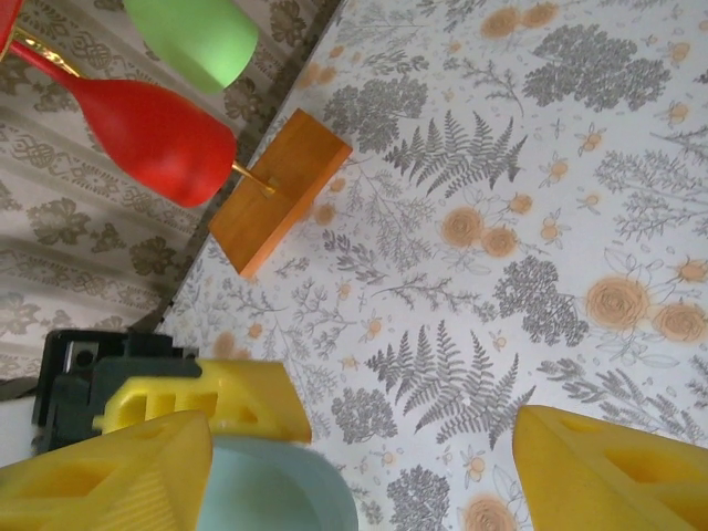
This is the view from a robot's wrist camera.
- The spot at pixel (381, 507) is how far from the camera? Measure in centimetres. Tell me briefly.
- Looks like 37.5 centimeters.
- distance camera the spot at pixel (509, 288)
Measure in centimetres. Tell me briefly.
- The camera is 37.4 centimeters from the spot at pixel (509, 288).
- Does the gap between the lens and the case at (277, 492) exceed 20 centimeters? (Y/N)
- N.
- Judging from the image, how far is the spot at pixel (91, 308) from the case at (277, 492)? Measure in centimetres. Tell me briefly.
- My estimate is 65.3 centimeters.
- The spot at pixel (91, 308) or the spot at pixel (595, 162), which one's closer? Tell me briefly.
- the spot at pixel (595, 162)
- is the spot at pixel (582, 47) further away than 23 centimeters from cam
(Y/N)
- Y.
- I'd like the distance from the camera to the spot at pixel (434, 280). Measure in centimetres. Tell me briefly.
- I'd say 41.6 centimeters.
